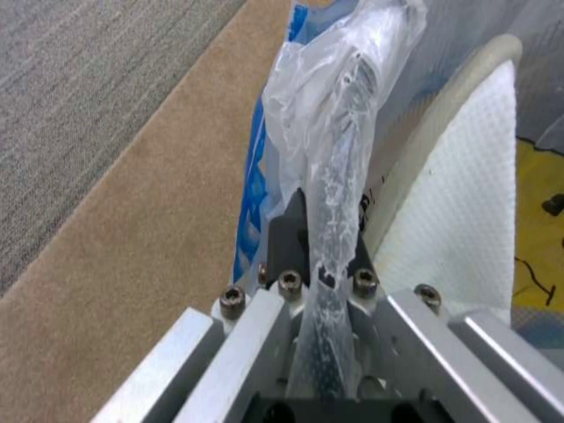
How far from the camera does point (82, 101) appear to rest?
508 millimetres

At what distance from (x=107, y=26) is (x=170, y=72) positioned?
16.6 cm

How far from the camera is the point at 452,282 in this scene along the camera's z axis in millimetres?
152

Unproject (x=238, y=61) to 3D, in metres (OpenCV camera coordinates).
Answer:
(-0.095, -0.242, 0.599)

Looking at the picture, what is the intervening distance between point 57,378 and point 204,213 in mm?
244

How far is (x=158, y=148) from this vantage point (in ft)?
1.609

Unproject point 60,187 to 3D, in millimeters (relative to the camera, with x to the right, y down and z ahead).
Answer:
(-352, -32, 443)

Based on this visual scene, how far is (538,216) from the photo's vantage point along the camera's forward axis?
17.9cm

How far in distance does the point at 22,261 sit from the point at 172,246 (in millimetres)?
203

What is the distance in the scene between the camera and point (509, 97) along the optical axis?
126 millimetres

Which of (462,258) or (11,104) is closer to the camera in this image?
(462,258)

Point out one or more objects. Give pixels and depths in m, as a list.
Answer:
- slipper (464, 205): 0.138 m

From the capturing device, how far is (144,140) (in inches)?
19.32

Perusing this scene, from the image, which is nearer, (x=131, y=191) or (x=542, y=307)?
(x=542, y=307)

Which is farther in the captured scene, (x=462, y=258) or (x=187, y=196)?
(x=187, y=196)

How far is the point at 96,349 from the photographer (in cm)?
36.4

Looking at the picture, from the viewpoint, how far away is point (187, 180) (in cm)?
47.5

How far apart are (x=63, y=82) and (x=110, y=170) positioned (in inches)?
7.33
